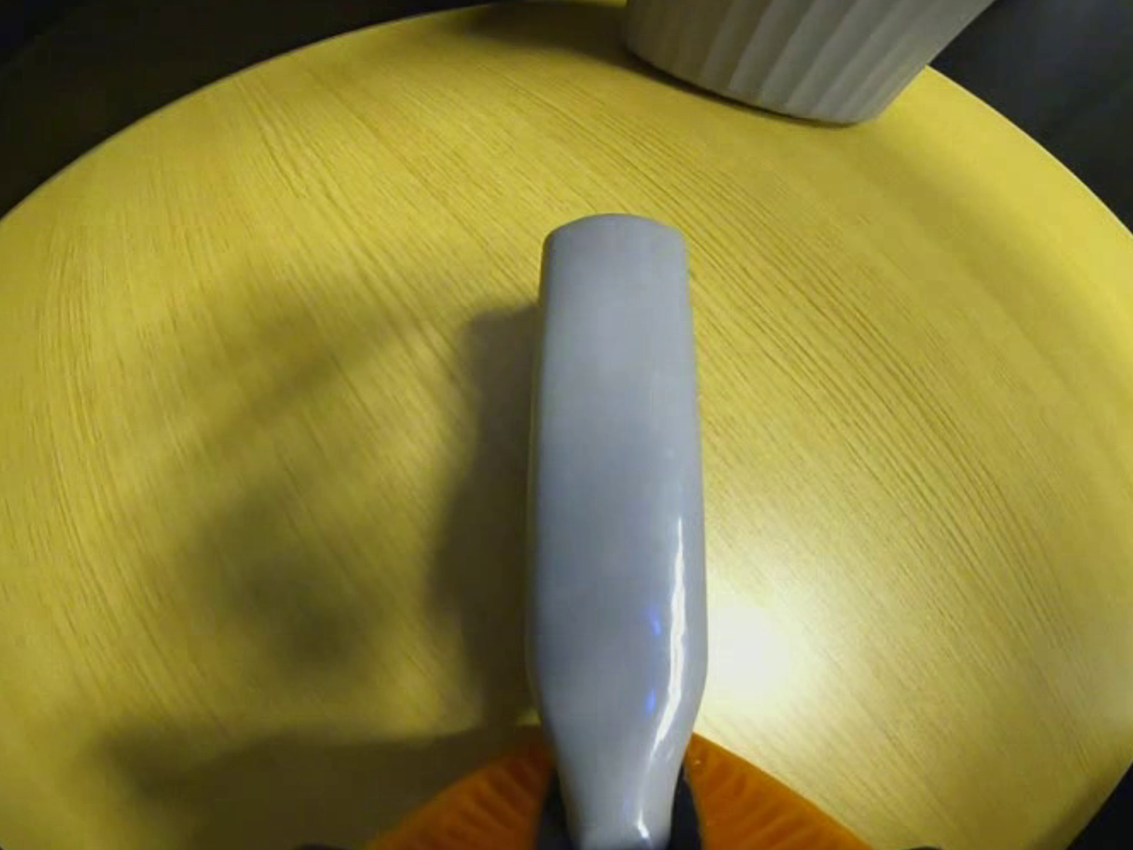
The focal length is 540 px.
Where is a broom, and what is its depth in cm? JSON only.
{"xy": [615, 500], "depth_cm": 9.4}
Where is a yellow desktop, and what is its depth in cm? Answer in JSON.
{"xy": [217, 384], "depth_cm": 12.8}
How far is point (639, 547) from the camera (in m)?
0.092
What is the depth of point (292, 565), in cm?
12.5
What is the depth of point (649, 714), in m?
0.087
